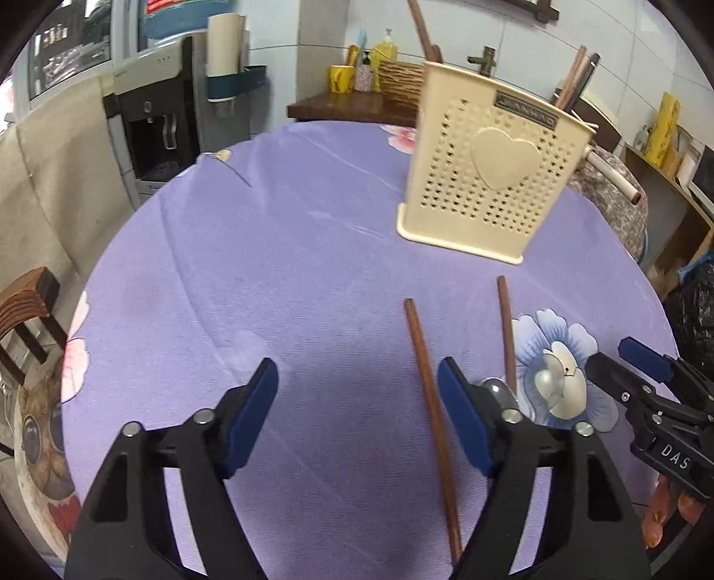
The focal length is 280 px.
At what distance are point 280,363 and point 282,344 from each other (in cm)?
1.3

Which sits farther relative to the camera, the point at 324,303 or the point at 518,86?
the point at 518,86

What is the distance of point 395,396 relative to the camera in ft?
0.49

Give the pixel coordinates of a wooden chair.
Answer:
[26,307]

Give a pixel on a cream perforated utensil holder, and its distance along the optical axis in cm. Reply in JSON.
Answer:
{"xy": [491, 169], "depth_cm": 17.7}

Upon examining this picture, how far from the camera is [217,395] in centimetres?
13.7

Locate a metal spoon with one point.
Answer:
[499,393]

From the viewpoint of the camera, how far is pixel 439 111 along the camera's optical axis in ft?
0.50

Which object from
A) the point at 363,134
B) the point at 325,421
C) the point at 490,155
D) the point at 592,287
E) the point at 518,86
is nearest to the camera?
the point at 325,421

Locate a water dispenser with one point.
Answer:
(169,116)

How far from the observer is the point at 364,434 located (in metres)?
0.13

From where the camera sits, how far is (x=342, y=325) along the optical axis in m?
0.18

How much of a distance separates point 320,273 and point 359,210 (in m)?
0.09

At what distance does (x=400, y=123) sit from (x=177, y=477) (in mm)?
731

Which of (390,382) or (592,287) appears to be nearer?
(390,382)

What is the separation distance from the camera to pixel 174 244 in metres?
0.21

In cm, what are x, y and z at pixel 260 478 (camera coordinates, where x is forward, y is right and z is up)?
(11.0, -5.0, -9.8)

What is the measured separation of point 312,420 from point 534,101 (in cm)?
24.9

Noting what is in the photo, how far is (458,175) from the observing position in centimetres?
19.0

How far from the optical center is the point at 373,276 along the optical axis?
0.686ft

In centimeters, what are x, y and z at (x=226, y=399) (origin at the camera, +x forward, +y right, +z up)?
(7.9, -4.3, -3.7)
